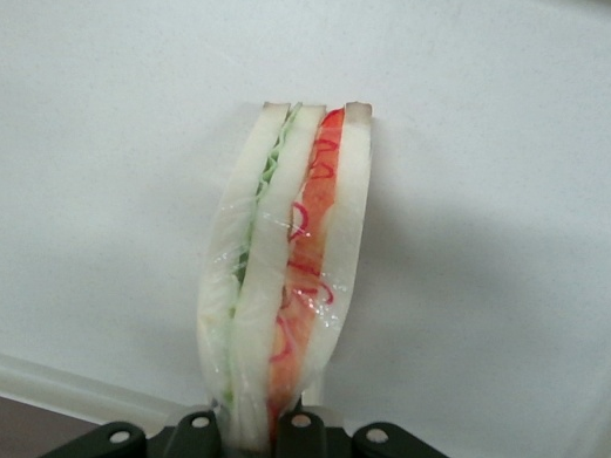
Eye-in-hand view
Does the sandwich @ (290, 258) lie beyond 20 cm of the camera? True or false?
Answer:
False
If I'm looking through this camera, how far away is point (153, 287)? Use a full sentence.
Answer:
Looking through the camera, point (153, 287) is about 23.5 cm away.
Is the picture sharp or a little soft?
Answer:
The picture is a little soft and grainy, but the main object is still clear.
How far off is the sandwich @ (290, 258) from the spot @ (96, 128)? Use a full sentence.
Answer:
The spot @ (96, 128) and the sandwich @ (290, 258) sit about 13.5 cm from each other.
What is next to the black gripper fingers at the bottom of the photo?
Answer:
The lower end of a wrapped sandwich is right by the black gripper fingers.
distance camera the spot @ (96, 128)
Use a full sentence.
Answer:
From where the picture was taken, the spot @ (96, 128) is about 21.6 cm away.
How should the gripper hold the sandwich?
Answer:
Gently, without squashing the soft bread.
